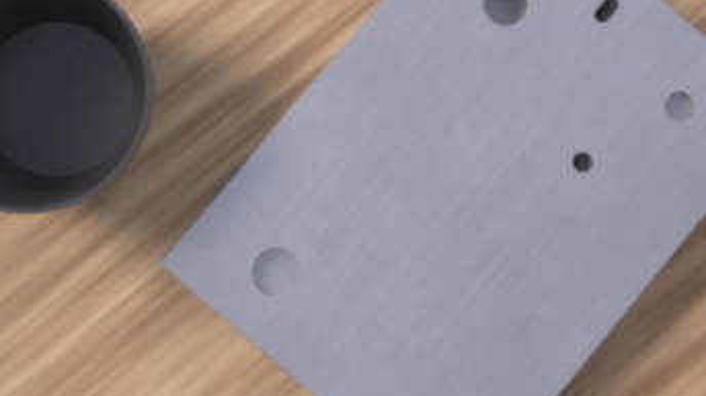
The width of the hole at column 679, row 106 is 9 mm.
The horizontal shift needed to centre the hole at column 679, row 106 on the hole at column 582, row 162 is 31 mm.
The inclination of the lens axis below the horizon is 87°.
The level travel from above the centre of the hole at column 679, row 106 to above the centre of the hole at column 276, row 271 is 121 mm.
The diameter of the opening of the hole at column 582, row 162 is 6 mm.
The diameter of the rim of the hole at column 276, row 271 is 14 mm.
